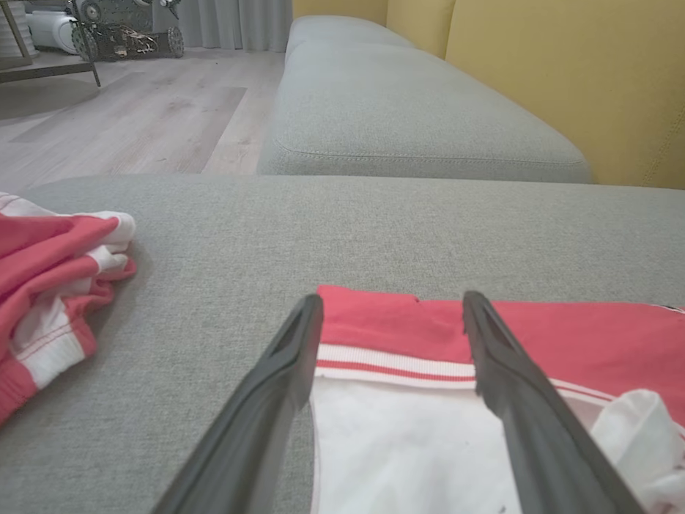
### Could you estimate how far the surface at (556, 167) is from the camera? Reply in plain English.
It's 21.6 inches away.

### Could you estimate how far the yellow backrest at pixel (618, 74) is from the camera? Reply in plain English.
It's 22.0 inches away.

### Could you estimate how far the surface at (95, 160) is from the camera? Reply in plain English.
It's 50.3 inches away.

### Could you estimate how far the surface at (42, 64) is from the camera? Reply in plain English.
It's 94.2 inches away.

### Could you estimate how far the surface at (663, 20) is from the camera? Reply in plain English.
It's 18.8 inches away.

